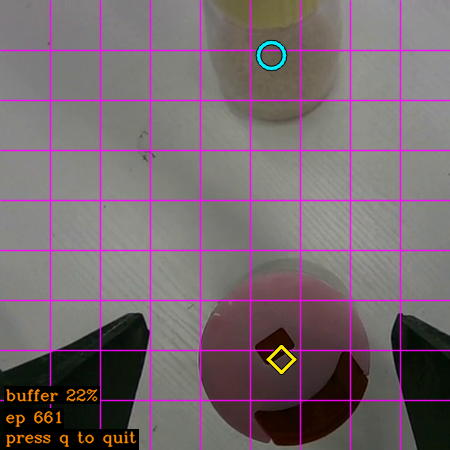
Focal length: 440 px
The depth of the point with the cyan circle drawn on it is 0.163m.
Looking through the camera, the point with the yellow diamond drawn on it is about 0.114m away.
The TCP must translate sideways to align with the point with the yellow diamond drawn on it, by 0.004m right.
